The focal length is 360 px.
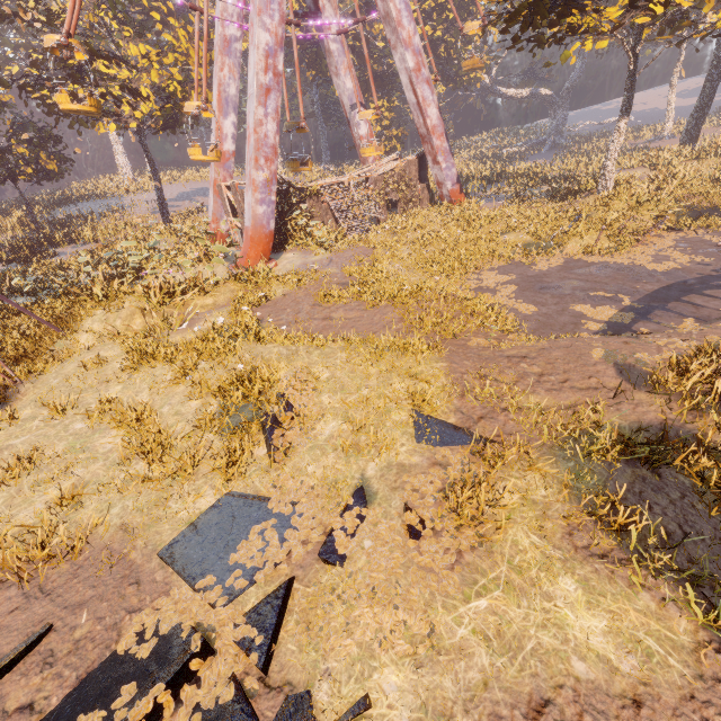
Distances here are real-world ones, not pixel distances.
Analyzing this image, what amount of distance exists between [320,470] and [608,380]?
6.13 m

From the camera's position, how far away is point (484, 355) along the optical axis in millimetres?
8914

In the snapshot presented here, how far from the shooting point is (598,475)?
18.1ft

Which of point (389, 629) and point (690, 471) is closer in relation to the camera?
point (389, 629)

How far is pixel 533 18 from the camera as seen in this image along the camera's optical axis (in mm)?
13859

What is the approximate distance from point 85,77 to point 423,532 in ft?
104

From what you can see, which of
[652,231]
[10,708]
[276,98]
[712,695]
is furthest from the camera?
[276,98]

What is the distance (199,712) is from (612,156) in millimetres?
25194

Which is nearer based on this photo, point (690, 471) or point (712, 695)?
point (712, 695)

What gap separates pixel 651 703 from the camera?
332cm

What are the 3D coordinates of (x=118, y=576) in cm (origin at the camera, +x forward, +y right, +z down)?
(532, -357, 318)

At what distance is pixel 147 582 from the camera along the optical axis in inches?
204

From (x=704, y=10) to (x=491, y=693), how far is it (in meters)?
27.2

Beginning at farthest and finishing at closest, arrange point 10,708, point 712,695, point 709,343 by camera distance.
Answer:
point 709,343 > point 10,708 > point 712,695

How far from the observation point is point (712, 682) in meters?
3.40

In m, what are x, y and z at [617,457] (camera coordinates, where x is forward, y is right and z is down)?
(5.75, 4.10, 1.55)

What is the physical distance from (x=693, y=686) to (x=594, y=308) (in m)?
10.2

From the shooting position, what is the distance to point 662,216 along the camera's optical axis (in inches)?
689

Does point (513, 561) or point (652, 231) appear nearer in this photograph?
point (513, 561)

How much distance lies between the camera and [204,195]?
1666 inches

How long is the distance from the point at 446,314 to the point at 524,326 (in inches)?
90.5

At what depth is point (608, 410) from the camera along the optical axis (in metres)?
6.68

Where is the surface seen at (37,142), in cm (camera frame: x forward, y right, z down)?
(2812, -2518, -1701)
